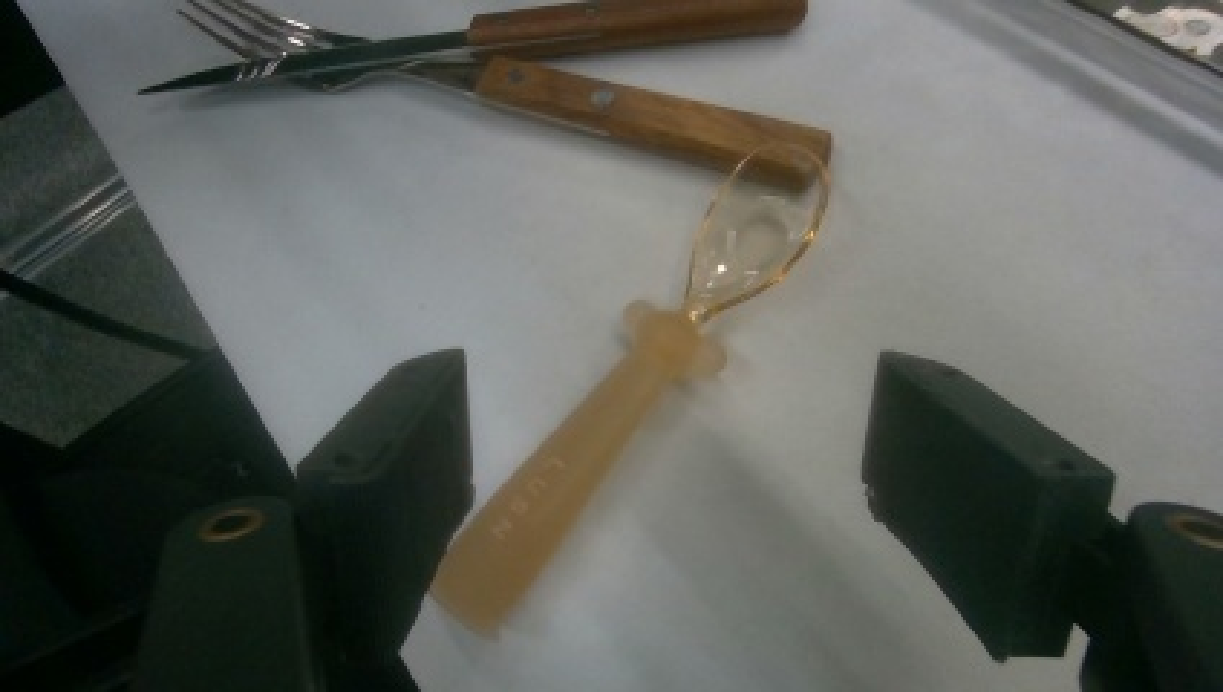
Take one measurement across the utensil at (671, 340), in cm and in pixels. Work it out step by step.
Physical size ≈ 13.2 cm
Endpoints: (458, 619), (814, 155)
Apparent size = √((814 − 458)² + (619 − 155)²) = 585 px
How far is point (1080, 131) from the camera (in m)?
0.160
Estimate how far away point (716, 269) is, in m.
0.155
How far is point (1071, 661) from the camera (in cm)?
9.5
